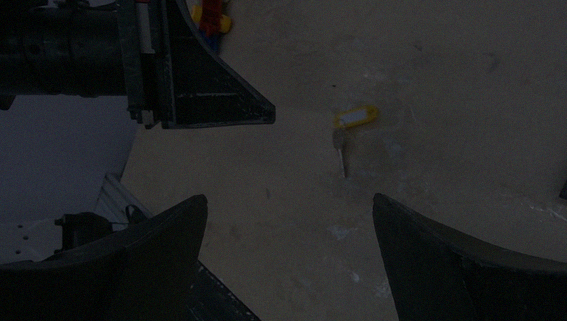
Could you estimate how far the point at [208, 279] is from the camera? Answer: around 16.6 in
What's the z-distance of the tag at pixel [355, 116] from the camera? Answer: around 12.5 in
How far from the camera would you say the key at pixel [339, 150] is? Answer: around 12.9 in
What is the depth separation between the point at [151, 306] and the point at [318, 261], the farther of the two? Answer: around 9.0 in
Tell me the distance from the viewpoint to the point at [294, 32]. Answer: around 16.1 in
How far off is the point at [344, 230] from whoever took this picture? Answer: around 12.1 in
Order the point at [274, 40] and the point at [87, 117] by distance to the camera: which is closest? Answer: the point at [274, 40]
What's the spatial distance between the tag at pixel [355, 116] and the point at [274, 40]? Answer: around 7.6 in
